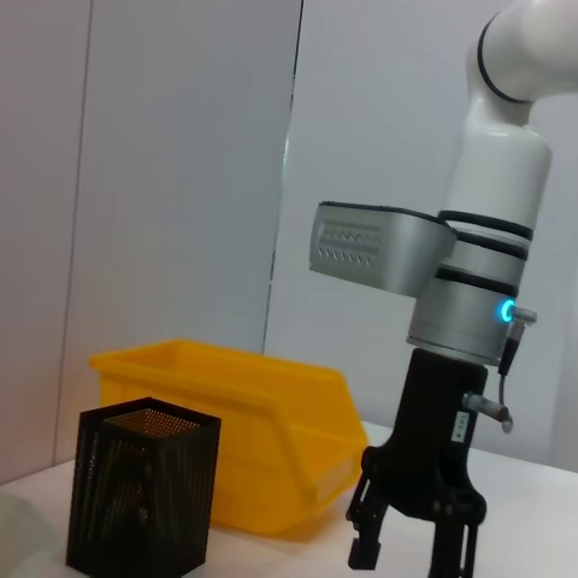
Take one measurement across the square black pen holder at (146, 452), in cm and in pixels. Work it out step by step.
Physical size ≈ 9.7 cm
Opposite edges: (73, 482), (212, 496)
Size in pixels = √((212 - 73)² + (496 - 482)²) = 140 px
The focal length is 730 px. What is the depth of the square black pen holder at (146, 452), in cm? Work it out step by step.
Distance = focal length × physical size / size in pixels = 730 × 9.7 / 140 = 50.6 cm
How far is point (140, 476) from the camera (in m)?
0.481
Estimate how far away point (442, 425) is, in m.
0.426
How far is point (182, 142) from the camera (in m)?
0.806
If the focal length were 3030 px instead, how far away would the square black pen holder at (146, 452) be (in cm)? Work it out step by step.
Distance = focal length × physical size / size in pixels = 3030 × 9.7 / 140 = 209.9 cm
